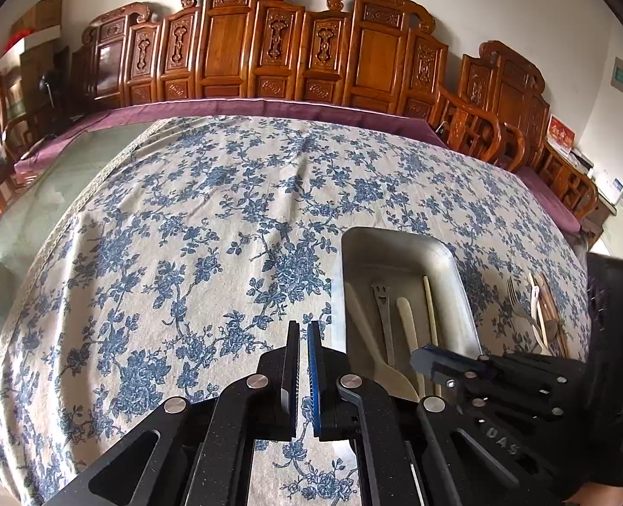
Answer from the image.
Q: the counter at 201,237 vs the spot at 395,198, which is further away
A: The spot at 395,198
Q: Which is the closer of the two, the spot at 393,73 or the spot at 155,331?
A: The spot at 155,331
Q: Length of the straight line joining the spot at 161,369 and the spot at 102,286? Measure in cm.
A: 12.9 cm
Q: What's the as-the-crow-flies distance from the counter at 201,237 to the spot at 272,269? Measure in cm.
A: 9.8 cm
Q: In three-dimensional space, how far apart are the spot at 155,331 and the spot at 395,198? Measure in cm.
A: 37.1 cm
